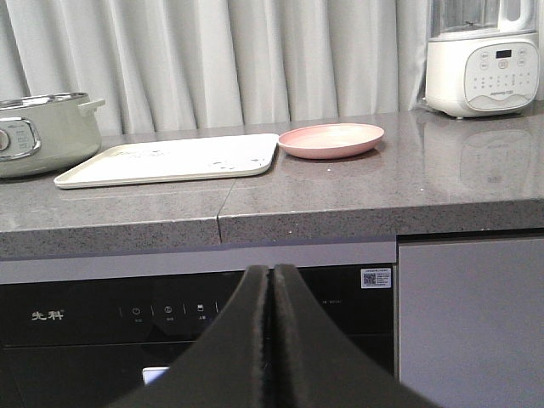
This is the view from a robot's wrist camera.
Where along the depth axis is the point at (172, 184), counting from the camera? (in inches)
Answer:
approx. 27.0in
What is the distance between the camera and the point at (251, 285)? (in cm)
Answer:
approx. 10.2cm
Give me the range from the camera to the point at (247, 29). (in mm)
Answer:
approx. 1082mm
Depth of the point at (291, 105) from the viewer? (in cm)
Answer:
approx. 113.6cm
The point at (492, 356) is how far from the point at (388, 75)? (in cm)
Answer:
approx. 71.7cm
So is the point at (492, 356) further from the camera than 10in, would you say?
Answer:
yes
